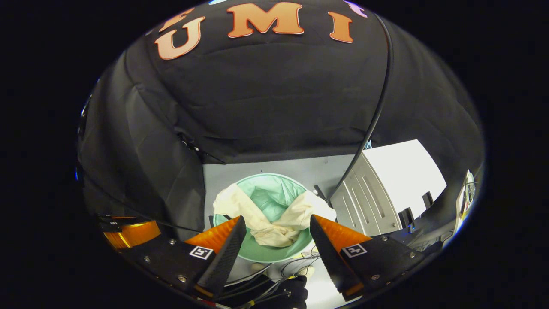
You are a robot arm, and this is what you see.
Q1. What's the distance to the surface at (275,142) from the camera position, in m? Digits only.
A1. 0.995

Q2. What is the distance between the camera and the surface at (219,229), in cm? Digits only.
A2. 10.5

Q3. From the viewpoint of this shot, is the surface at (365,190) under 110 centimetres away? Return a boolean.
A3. True

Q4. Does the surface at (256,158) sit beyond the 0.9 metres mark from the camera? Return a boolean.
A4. True

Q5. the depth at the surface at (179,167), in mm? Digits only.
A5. 807

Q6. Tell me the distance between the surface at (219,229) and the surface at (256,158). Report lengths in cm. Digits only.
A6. 102.0

